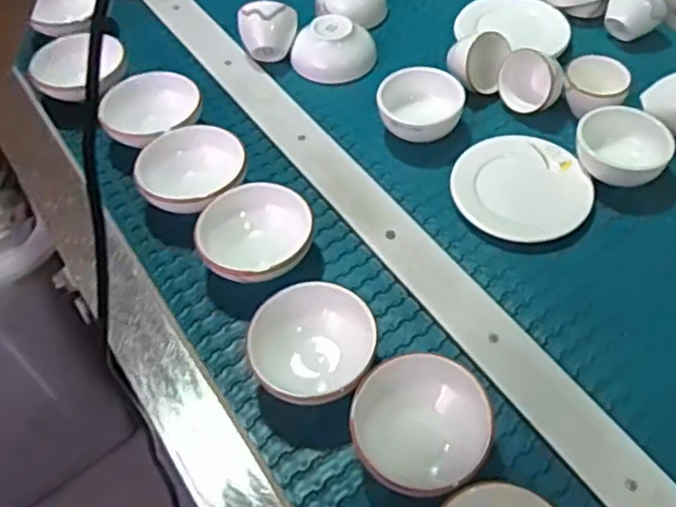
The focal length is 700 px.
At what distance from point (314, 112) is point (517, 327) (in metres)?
0.36

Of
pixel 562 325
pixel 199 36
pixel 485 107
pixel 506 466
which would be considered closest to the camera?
pixel 506 466

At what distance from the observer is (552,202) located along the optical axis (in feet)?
2.34

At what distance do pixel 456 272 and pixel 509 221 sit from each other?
8.5cm

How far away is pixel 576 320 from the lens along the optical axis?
2.111ft

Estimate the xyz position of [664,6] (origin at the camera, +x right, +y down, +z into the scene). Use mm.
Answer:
(422, -317, 837)

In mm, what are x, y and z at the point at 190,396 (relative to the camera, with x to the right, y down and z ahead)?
(-116, 113, 593)

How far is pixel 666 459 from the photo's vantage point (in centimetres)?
56.1

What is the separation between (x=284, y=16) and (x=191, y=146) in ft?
0.74

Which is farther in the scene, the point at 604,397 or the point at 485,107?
the point at 485,107

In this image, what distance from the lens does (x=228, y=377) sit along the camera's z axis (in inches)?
24.91

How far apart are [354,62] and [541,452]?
52.2 cm

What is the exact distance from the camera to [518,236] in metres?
0.70

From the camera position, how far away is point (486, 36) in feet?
2.58

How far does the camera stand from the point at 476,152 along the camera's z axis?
29.93 inches

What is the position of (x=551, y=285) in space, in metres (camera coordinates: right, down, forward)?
(0.207, 0.031, 0.665)

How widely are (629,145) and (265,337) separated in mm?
439

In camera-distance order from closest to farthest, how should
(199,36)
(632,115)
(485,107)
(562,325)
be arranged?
(562,325) → (632,115) → (485,107) → (199,36)

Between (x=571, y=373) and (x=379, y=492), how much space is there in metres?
0.20

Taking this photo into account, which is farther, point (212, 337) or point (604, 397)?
point (212, 337)

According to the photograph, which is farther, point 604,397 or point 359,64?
point 359,64

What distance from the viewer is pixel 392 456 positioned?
1.873ft

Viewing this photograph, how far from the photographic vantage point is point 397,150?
2.587ft
